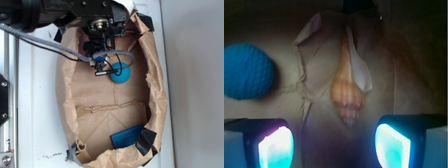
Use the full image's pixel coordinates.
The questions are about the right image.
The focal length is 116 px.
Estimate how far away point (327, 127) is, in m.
0.107
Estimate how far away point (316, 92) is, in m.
0.106
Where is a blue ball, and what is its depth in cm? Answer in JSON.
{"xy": [247, 71], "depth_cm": 7.0}
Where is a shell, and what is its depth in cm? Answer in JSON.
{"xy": [347, 94], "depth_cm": 8.7}
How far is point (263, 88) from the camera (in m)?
0.081
